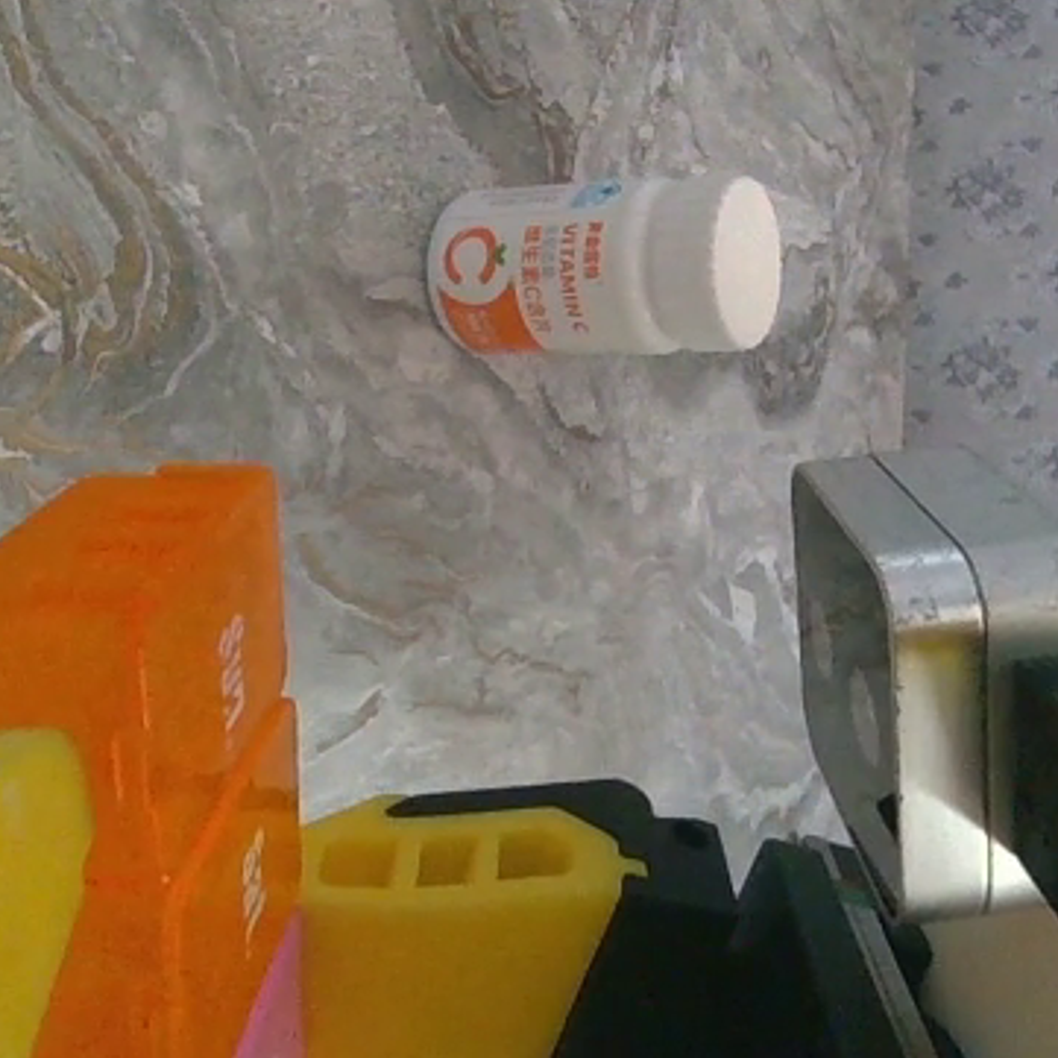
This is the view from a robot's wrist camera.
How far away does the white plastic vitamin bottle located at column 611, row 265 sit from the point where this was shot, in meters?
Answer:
Looks like 0.268 meters.
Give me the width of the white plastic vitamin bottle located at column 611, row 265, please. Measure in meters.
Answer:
About 0.041 meters.
